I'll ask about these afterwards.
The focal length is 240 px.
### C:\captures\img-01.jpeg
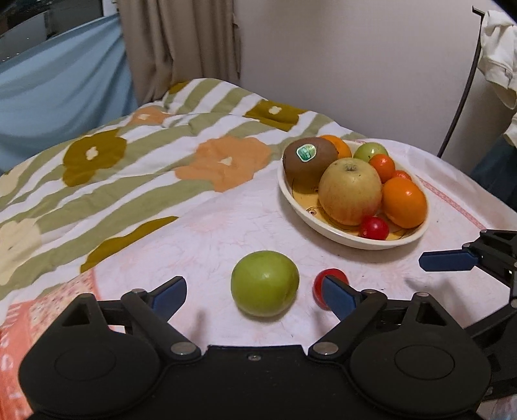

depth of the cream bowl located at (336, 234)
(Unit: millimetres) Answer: 209
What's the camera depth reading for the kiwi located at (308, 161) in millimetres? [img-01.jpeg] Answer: 255
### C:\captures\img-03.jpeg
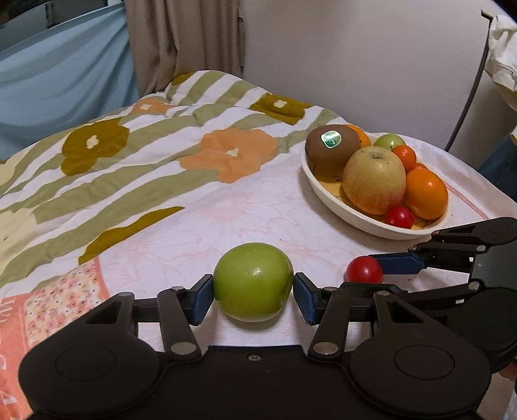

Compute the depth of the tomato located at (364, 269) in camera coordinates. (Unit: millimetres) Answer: 172
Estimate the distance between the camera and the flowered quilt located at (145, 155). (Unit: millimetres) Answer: 612
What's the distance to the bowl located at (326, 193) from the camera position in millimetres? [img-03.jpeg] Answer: 216
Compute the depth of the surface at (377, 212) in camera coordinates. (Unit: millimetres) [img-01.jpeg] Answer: 250
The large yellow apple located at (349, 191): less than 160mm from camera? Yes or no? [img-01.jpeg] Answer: No
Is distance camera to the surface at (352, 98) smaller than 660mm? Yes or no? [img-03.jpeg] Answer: No
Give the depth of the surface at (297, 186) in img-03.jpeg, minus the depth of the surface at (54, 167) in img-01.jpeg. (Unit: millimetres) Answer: -350
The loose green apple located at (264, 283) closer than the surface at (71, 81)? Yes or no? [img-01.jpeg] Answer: Yes
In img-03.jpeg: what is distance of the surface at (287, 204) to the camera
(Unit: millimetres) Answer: 253
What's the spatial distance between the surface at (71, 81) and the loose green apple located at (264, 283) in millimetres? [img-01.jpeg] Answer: 1375
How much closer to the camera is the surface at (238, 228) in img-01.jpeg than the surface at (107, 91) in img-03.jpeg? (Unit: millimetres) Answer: 716
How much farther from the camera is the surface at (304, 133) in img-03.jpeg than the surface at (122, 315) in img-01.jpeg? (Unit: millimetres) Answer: 631
